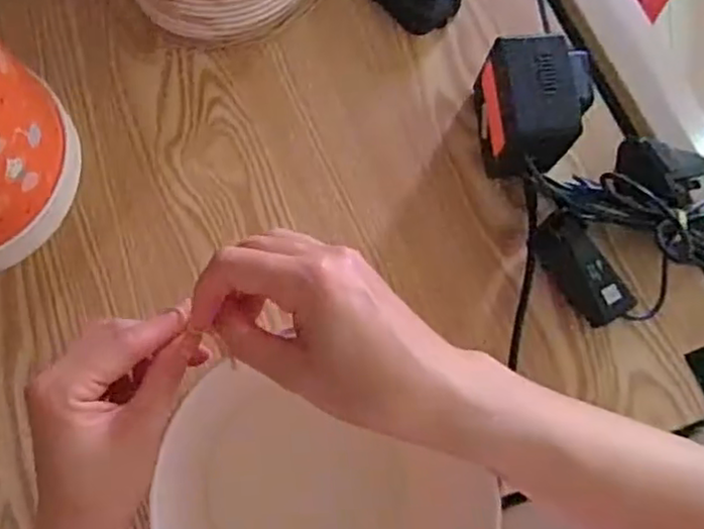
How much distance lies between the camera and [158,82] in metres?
0.510

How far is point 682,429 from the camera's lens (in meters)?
0.489

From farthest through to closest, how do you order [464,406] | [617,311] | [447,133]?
[447,133], [617,311], [464,406]

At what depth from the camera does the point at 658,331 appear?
496 millimetres

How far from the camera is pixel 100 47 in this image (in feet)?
1.679

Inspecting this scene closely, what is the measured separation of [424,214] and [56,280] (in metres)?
0.271

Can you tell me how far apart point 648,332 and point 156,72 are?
0.405 m

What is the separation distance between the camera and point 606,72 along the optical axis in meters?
0.559

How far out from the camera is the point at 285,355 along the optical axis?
0.289 meters

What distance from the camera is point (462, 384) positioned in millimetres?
287

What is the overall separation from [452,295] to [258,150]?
0.583 feet

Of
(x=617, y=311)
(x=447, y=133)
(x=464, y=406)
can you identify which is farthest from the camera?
(x=447, y=133)

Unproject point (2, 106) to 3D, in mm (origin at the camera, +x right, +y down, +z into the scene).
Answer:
(-204, -92, 364)

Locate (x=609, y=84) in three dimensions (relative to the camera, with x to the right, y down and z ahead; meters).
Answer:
(0.197, -0.141, 0.559)

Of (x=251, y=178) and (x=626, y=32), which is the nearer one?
(x=251, y=178)

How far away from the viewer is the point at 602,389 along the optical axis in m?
0.486

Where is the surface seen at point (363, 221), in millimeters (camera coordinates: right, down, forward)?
(6, -32, 498)

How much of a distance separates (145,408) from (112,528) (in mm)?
57

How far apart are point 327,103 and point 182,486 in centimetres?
29.9

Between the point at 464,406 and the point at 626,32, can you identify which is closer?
the point at 464,406

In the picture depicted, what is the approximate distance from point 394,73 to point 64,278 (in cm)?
29.8

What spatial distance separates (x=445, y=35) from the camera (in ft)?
1.793

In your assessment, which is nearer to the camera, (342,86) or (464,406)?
(464,406)
